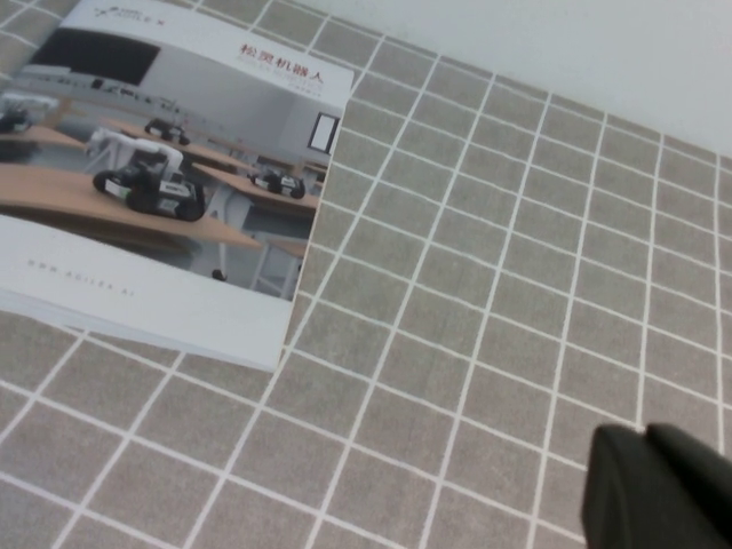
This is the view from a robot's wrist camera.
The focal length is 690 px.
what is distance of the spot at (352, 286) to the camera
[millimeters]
413 mm.

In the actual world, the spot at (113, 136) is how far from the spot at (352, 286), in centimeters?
17.7 cm.

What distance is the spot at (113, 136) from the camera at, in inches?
17.1 in.

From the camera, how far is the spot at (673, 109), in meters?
0.569 m.

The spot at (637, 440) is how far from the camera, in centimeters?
10.7 cm.

